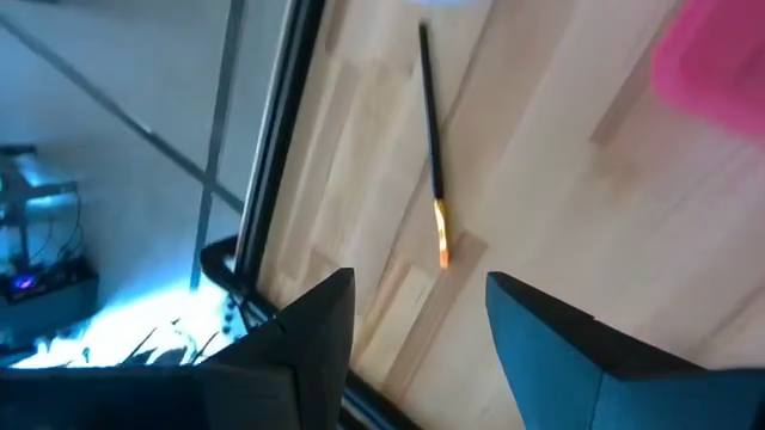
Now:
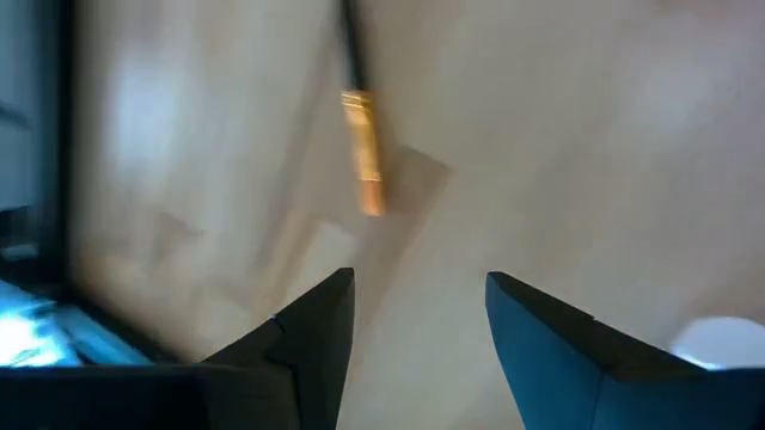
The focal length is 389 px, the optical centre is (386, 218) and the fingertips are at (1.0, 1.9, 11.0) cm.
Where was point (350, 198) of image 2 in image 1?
[433, 254]
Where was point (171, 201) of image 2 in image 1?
[324, 244]
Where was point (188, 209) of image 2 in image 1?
[333, 249]
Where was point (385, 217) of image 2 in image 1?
[449, 269]
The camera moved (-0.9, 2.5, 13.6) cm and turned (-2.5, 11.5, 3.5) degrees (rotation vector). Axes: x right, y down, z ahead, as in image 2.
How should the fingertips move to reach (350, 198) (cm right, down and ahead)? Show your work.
Match in image 1: (433, 254)
Lens distortion: small
Without the rotation = (433, 254) rotated by (2.5, -11.5, -3.5) degrees = (356, 236)
Shift in y = 236 - 198 = 38 px
Pixels from centre = 236 - 218 = 18 px
Depth = (focal length × move down - pixels from centre × move ahead) / shift = (389 × 2.5 - 18 × 13.6) / 38 = (972.5 - 244.8) / 38 = 727.7 / 38 = 19.2 cm
Right of the camera = (x - centre x) × depth / focal length = (350 - 386) × 19.2 / 389 = -1.8 cm
Down from the camera = (y - centre y) × depth / focal length = (198 - 218) × 19.2 / 389 = -1.0 cm
From the fingertips = (right, down, depth) - fingertips = (-1.8, -1.0, 19.2) - (1.0, 1.9, 11.0) = (-2.8, -2.9, 8.2) cm
Between the fingers? no
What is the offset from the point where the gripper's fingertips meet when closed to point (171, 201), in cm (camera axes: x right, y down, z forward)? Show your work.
Match in image 1: (324, 244)
Lens distortion: small
Without the rotation = (324, 244) rotated by (2.5, -11.5, -3.5) degrees = (242, 234)
Shift in x = 242 - 171 = 71 px
Pixels from centre = 242 - 386 = -144 px
Depth = (focal length × move right - pixels from centre × move ahead) / shift = (389 × (-0.9) - (-144) × 13.6) / 71 = (-350.1 - (-1958.4)) / 71 = 1608.3 / 71 = 22.7 cm
Right of the camera = (x - centre x) × depth / focal length = (171 - 386) × 22.7 / 389 = -12.5 cm
Down from the camera = (y - centre y) × depth / focal length = (201 - 218) × 22.7 / 389 = -1.0 cm
From the fingertips = (right, down, depth) - fingertips = (-12.5, -1.0, 22.7) - (1.0, 1.9, 11.0) = (-13.5, -2.9, 11.7) cm
Between the fingers? no
